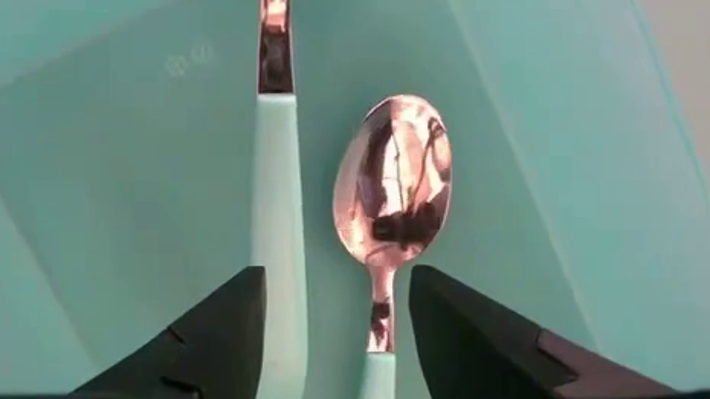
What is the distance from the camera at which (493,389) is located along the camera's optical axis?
2.95 inches

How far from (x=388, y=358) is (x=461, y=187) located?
6.3 centimetres

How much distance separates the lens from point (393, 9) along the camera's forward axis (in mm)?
170

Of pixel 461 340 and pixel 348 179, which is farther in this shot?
pixel 348 179

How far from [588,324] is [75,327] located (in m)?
0.180

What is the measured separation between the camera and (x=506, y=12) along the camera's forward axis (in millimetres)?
175

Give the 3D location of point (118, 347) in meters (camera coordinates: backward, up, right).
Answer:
(-0.165, -0.052, -0.082)

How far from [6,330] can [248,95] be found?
0.117 m

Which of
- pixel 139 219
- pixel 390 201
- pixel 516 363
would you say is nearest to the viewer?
pixel 516 363

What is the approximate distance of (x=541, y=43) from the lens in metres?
0.177

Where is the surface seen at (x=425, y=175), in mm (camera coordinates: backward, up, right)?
(-146, 7, 20)

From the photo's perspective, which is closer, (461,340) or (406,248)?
(461,340)

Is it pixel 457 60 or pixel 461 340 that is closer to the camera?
pixel 461 340

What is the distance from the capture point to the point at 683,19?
183 millimetres

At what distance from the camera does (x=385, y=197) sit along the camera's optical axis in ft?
0.481

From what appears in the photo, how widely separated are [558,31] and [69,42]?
0.164 m

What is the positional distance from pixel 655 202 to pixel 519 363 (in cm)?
14.4

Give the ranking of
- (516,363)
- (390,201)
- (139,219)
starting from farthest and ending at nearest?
(139,219)
(390,201)
(516,363)

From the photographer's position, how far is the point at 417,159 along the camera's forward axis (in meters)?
0.146

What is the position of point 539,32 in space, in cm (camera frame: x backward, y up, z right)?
(-17.7, 5.6, 6.2)

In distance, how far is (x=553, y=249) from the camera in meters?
0.181

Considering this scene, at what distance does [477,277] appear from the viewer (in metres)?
0.179

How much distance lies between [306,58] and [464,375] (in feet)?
0.388
